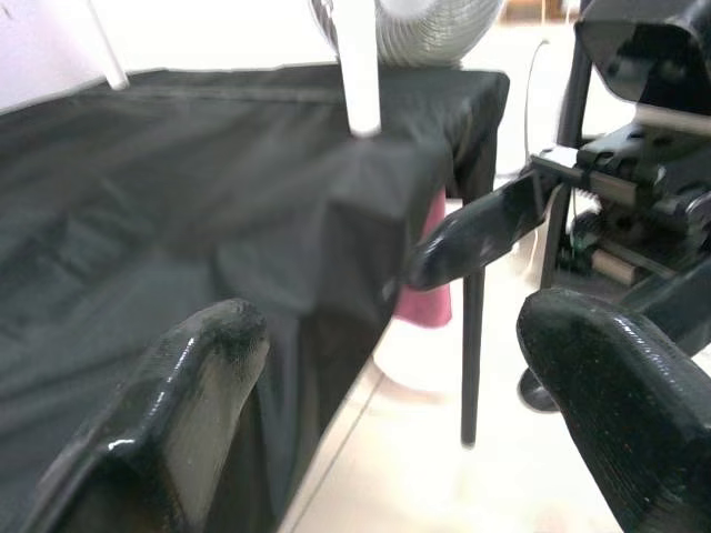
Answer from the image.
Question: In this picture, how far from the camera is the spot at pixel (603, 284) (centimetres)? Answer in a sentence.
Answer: Seen from the camera, the spot at pixel (603, 284) lies at a depth of 17.8 cm.

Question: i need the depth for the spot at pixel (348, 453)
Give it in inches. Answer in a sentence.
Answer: The range from the camera to the spot at pixel (348, 453) is 34.0 in.

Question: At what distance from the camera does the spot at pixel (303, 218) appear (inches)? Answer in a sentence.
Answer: In camera coordinates, the spot at pixel (303, 218) has a depth of 9.5 in.

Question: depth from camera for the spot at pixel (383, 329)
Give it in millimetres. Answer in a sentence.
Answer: The spot at pixel (383, 329) is at a depth of 237 mm.

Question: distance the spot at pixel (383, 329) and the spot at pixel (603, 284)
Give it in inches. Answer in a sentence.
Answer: The spot at pixel (383, 329) and the spot at pixel (603, 284) are 4.2 in apart.

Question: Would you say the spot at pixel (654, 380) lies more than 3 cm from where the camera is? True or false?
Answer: True

